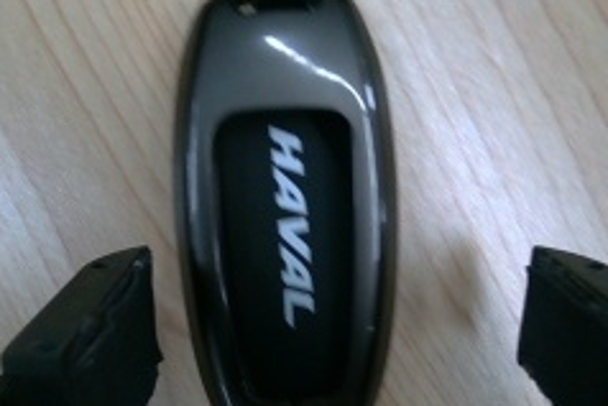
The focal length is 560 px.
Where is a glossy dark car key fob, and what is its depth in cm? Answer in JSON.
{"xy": [284, 187], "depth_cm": 10.5}
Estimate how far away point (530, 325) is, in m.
0.091
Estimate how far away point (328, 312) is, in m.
0.106
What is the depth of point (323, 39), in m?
0.100
